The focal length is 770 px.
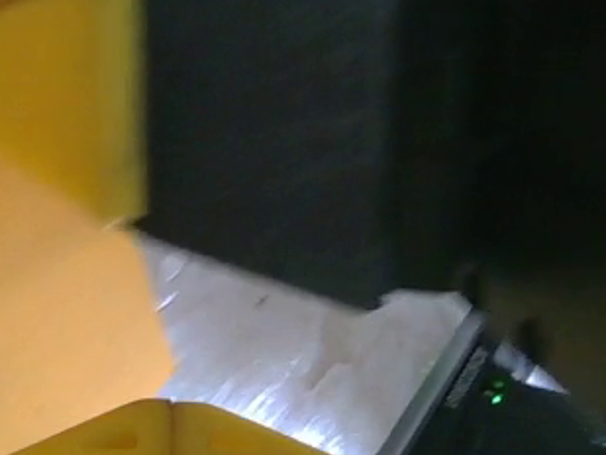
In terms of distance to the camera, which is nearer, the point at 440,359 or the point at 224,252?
the point at 224,252

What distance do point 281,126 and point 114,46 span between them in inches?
0.89

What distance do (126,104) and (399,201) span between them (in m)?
0.039

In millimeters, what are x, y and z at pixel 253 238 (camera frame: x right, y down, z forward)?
(-6, 1, 101)

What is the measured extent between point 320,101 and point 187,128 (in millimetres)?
17

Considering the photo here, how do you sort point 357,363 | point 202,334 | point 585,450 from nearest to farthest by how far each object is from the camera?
point 202,334 < point 357,363 < point 585,450

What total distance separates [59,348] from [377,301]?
6.9 centimetres

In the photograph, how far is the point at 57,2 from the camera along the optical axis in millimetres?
91

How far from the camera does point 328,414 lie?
0.266m

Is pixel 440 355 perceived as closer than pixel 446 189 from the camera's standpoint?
No

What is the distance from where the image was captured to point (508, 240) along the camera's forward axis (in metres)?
0.110

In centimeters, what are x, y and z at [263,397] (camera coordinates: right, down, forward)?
(-1.2, 4.7, 22.3)

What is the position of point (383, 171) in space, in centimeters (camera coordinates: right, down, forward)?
(1.0, -0.7, 10.1)

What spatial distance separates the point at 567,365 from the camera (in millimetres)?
100

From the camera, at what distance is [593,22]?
98mm

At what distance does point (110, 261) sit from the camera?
0.503 ft

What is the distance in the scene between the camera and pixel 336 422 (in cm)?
27.4

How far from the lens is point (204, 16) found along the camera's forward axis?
90 mm

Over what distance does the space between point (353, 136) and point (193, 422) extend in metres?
0.039

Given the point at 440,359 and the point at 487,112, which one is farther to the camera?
the point at 440,359

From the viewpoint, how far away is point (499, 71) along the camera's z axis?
107 mm

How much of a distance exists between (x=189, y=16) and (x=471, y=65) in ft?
0.130

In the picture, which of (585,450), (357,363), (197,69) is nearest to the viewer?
(197,69)
